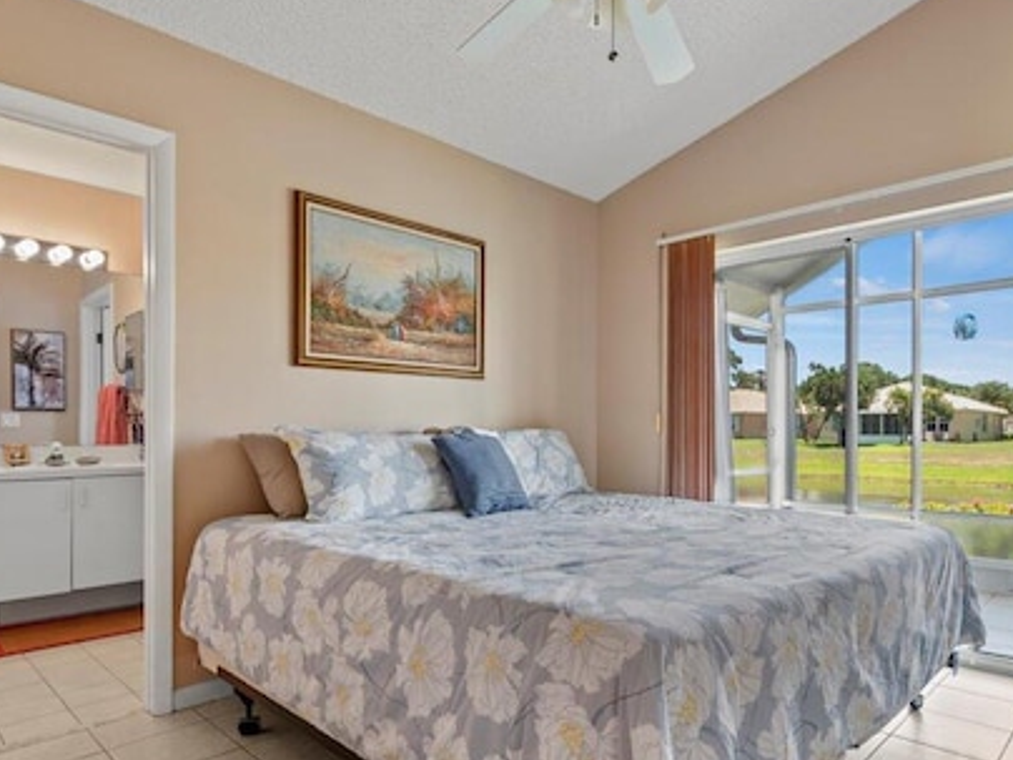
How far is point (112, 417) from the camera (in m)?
4.22
